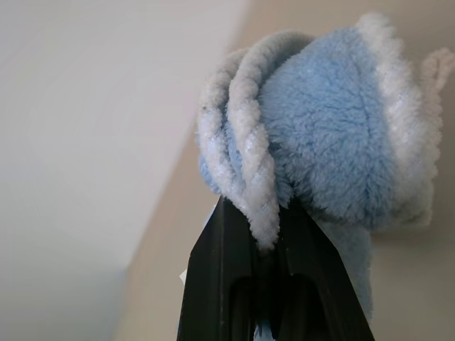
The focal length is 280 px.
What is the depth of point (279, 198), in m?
0.07
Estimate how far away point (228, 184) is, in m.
0.07
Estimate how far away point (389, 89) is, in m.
0.07
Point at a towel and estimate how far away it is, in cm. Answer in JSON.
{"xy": [335, 136], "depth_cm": 6.8}
